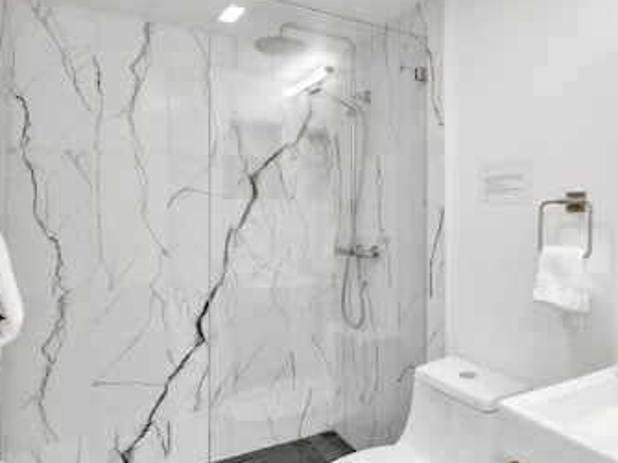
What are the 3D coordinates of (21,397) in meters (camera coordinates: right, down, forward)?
(-1.26, 0.73, 2.29)

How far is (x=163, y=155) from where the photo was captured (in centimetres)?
248

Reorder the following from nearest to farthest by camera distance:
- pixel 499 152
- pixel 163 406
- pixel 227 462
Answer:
pixel 499 152 → pixel 227 462 → pixel 163 406

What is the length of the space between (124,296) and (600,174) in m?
2.15

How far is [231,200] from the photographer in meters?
2.18

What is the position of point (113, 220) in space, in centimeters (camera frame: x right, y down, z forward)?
(-93, -6, 242)

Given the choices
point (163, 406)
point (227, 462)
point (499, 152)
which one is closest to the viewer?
point (499, 152)

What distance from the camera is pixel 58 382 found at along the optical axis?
235 cm

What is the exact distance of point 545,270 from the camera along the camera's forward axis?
1464 millimetres

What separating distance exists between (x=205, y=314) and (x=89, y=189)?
832 mm

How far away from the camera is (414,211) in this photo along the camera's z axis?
7.21 ft

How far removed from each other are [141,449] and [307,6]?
7.57ft

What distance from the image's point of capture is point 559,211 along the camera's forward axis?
152cm

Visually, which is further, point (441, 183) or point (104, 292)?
point (104, 292)

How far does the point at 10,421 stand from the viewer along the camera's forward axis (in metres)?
2.28

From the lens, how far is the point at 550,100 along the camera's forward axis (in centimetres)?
154

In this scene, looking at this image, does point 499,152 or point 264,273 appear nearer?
point 499,152

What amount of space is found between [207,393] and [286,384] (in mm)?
601

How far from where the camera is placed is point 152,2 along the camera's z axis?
7.36 ft

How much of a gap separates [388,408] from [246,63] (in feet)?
5.53

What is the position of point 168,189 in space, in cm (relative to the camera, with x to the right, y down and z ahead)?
(-70, -23, 251)

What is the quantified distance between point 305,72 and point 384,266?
3.17 ft

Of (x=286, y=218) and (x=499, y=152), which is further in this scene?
(x=286, y=218)
